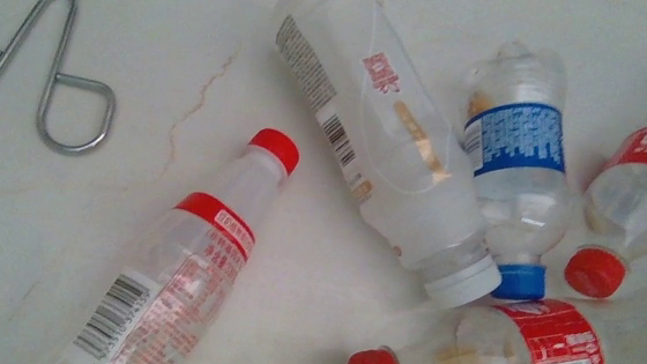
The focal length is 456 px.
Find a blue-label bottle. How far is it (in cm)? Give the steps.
Pixel: (514, 164)
Edges: (511, 43), (524, 299)
Apparent size = √((524 - 511)² + (299 - 43)²) = 256 px
True size ≈ 15.7 cm
Distance from the camera = focal length · true size / apparent size = 456 · 15.7 / 256 = 28.0 cm
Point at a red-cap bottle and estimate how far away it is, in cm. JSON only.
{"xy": [174, 290], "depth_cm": 19.7}
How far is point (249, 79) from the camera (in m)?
0.288
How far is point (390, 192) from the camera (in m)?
0.241
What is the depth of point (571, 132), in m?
0.346
